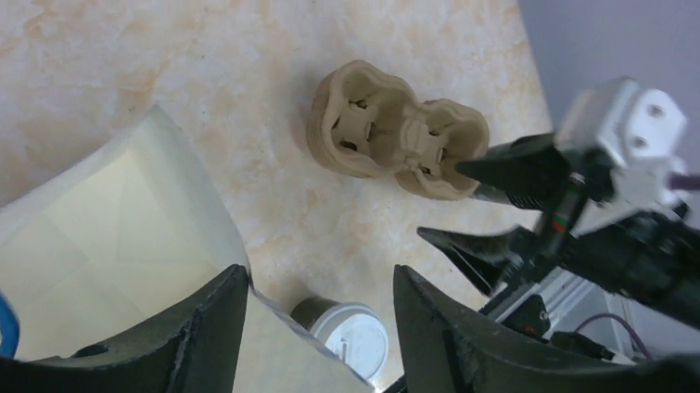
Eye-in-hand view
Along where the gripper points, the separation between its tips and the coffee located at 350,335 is 0.082 m.
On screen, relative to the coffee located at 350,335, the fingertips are higher.
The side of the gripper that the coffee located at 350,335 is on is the right.
